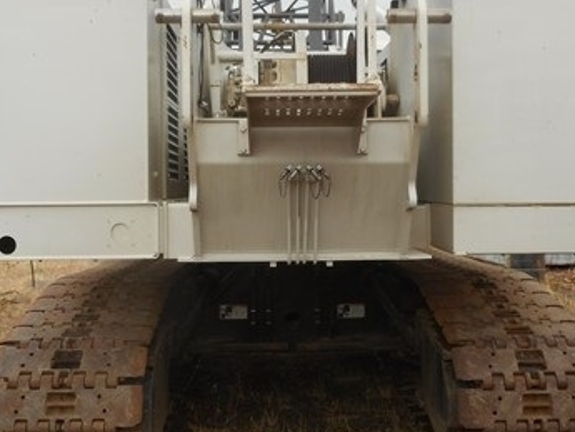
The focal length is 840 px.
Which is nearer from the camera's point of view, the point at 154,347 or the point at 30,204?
the point at 30,204

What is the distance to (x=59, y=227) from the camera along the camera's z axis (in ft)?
11.0

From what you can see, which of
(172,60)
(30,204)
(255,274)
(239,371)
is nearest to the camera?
(30,204)

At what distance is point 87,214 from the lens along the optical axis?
336 cm

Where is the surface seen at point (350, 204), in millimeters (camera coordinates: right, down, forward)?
(264, -49, 3483)

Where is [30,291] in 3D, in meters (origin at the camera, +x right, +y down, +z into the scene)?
(-3.53, 1.03, 11.59)

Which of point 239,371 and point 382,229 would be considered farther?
point 239,371

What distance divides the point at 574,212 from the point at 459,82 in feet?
2.34

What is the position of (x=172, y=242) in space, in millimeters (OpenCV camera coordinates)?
(-476, 110, 3475)

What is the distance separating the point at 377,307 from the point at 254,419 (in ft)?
3.39

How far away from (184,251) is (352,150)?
31.8 inches

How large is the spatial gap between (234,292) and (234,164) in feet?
6.68

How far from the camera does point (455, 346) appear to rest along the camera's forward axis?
3.89 m

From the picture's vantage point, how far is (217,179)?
3.41m

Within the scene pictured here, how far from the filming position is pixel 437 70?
3.67 meters

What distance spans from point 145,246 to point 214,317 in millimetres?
1952

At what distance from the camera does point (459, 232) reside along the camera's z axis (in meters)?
3.42

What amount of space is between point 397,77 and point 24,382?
7.26 feet

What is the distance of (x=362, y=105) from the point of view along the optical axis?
3108 millimetres

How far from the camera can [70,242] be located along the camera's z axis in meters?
3.35

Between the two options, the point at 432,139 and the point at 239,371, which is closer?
the point at 432,139

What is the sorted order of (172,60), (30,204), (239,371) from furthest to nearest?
(239,371) → (172,60) → (30,204)

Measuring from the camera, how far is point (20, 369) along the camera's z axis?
376cm
